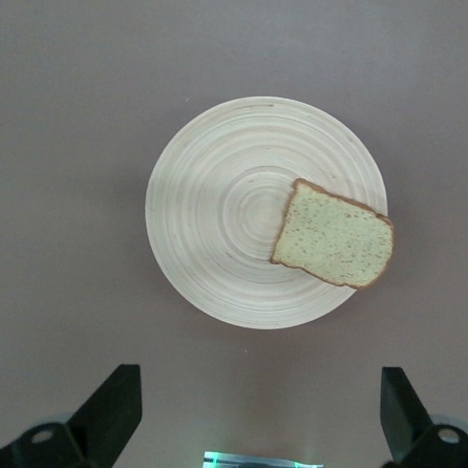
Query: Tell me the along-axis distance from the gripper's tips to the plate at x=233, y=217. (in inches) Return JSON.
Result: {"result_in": 14.7}
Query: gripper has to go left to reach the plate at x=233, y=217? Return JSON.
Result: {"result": true}
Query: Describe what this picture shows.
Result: Seen from above, a slice of bread lies near the edge of a round, pale plate with a ringed pattern on a plain grey surface, with two black gripper fingers at the bottom corners.
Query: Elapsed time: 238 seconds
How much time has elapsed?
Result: 238 seconds
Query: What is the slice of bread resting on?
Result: A round plate
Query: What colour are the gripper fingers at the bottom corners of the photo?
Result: The gripper fingers are black.
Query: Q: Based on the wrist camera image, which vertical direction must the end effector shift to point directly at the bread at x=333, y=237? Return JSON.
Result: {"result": "up"}
